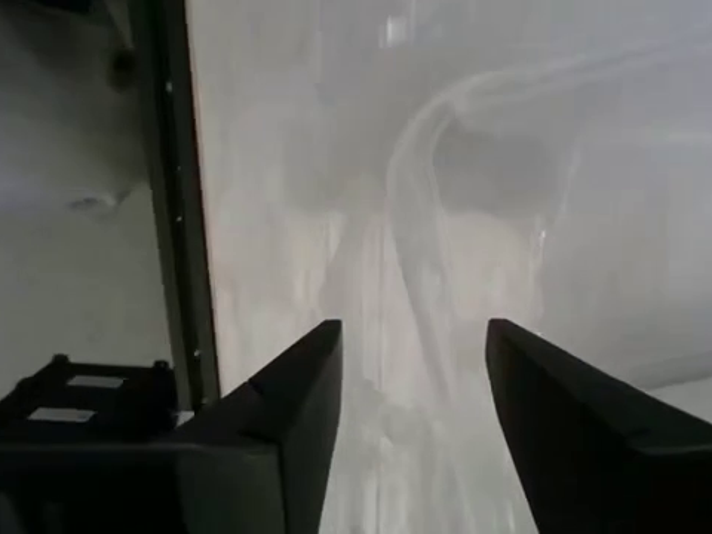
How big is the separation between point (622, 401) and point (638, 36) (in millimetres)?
146

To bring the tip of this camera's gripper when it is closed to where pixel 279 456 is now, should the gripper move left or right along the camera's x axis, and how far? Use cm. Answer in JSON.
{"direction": "left", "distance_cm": 2.6}

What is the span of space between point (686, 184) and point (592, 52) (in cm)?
6.1

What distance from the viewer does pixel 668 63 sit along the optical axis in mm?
160

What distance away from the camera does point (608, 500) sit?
6.1 cm

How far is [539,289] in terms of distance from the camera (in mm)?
195

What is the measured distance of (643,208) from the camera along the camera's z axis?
178mm

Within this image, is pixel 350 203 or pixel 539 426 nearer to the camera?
pixel 539 426

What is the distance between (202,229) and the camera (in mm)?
204

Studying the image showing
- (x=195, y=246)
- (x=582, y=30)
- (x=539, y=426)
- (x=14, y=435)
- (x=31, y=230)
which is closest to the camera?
(x=539, y=426)

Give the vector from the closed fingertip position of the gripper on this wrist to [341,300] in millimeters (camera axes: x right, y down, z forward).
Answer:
(-22, -4, 99)

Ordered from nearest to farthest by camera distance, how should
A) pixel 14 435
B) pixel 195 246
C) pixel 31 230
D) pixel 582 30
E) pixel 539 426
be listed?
1. pixel 539 426
2. pixel 582 30
3. pixel 195 246
4. pixel 14 435
5. pixel 31 230

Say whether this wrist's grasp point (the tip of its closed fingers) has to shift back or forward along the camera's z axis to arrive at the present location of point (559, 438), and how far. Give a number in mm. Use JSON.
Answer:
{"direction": "back", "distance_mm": 36}

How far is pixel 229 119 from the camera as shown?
187 millimetres

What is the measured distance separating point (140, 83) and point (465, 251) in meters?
0.14

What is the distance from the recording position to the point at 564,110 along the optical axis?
0.557ft

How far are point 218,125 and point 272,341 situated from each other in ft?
0.31

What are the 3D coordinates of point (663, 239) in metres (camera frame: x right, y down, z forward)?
(0.120, -0.011, 0.181)

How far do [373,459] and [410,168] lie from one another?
0.14 m

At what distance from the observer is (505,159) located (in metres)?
0.18

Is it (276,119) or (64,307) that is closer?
(276,119)

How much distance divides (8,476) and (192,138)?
0.17m

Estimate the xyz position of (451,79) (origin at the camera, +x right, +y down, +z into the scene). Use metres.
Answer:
(0.034, -0.067, 0.171)

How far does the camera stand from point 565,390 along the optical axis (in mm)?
71

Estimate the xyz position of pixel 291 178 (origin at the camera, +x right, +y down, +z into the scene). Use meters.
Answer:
(-0.025, -0.035, 0.192)

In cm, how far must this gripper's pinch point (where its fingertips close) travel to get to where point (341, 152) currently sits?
10.1
